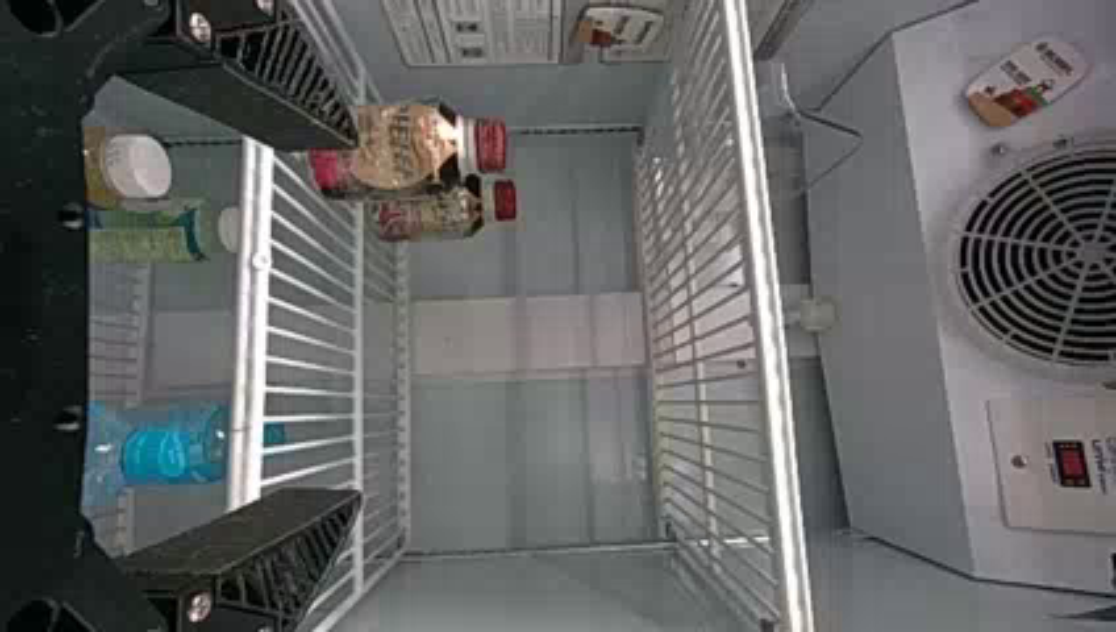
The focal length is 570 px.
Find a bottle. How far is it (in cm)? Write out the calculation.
Pixel: (427, 146)
Endpoints: (310, 157), (507, 142)
Size in pixels = √((507 − 310)² + (157 − 142)²) = 198 px
Actual size ≈ 12.8 cm
Depth = focal length × actual size / size in pixels = 570 × 12.8 / 198 = 36.8 cm
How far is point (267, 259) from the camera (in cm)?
31.0
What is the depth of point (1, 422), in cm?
6.9
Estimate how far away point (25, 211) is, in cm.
7.4
